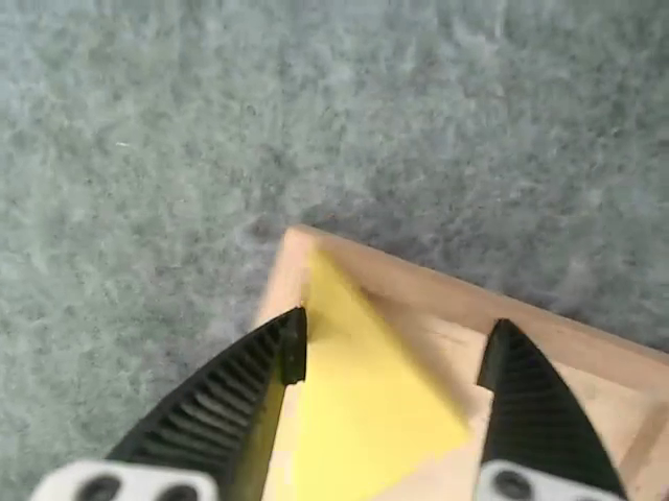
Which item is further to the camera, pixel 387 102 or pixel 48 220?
pixel 48 220

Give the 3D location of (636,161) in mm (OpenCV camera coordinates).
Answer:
(74, -23, 119)

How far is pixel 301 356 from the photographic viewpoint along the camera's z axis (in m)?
0.117

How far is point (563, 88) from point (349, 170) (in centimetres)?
5.8

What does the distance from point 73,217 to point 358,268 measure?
91 mm

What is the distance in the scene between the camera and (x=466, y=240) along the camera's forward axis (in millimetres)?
130

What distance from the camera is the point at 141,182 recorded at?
14.1 cm

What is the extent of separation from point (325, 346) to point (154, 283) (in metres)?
0.059

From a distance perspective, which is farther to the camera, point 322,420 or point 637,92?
point 322,420

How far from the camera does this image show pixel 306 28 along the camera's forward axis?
0.412 ft

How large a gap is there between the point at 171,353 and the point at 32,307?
0.050 metres

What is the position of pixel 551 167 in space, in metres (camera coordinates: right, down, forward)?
(0.054, -0.022, 0.123)

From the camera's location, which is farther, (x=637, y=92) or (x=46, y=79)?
(x=46, y=79)

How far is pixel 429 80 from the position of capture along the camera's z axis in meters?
0.123

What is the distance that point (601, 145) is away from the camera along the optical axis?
0.120 meters

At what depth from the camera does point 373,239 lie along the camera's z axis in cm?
13.4

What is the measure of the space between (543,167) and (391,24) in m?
0.054

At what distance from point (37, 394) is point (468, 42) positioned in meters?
0.177

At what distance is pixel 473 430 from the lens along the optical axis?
0.138m

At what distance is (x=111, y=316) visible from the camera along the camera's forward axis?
15.2cm

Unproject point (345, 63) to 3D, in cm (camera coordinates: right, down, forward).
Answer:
(0.0, -5.0, 12.6)
